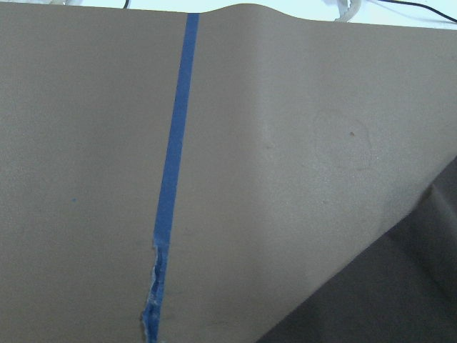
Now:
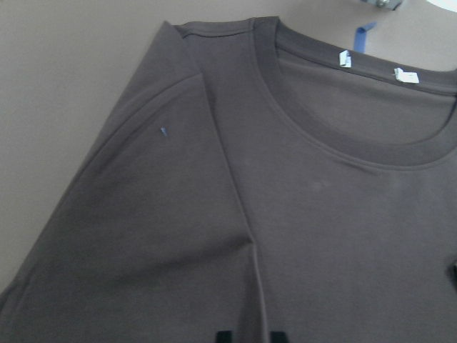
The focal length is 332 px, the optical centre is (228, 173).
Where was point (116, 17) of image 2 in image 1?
out of view
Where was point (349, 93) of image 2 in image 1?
out of view
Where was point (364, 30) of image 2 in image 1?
out of view
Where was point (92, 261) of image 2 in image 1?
out of view
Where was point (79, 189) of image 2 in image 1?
out of view
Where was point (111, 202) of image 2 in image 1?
out of view
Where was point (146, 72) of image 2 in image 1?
out of view
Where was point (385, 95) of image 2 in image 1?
out of view
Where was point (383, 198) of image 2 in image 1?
out of view
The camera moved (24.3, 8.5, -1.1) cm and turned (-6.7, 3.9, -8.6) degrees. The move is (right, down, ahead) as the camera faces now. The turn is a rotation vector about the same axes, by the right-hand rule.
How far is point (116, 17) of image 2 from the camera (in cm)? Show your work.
Match in image 1: out of view, so can't triangulate
Depth ≈ 25.6 cm
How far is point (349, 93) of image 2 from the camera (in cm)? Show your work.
Match in image 1: out of view, so can't triangulate
Depth ≈ 26.6 cm
